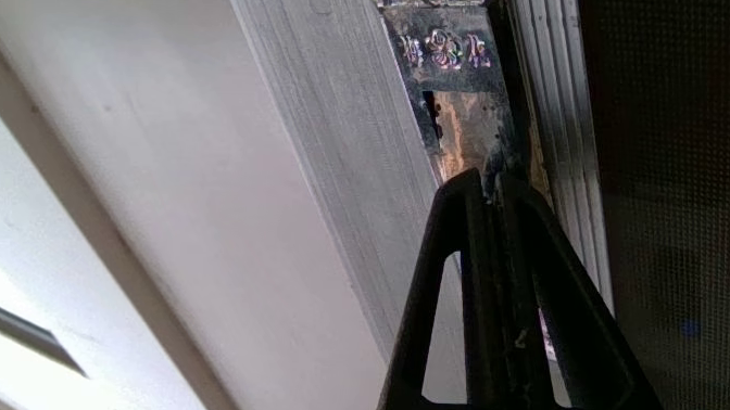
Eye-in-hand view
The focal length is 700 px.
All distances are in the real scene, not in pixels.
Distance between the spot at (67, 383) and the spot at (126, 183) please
38.0 inches
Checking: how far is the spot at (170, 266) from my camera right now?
33.3 inches
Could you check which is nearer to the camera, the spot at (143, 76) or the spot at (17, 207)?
the spot at (143, 76)
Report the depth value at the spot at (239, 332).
34.0 inches
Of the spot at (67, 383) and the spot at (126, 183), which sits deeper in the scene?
the spot at (67, 383)
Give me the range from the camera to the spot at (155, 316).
37.2 inches
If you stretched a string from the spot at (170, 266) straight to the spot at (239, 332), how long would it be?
4.4 inches
